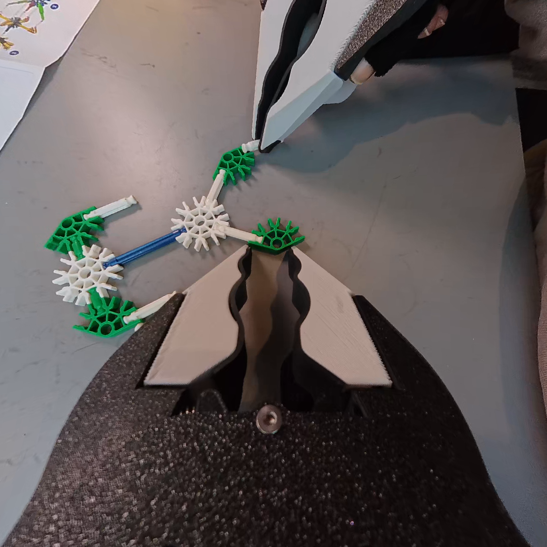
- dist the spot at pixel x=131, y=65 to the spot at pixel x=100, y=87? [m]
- 0.032 meters.
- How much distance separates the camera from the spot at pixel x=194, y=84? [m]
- 0.190 meters.
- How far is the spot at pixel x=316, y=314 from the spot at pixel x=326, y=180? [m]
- 0.123 meters.
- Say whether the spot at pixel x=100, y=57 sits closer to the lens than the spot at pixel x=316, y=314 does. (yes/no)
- No.
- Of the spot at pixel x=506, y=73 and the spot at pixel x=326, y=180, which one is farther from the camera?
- The spot at pixel x=506, y=73.
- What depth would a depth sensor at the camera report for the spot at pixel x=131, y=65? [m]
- 0.192 meters.
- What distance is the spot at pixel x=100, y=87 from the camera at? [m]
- 0.185 meters.
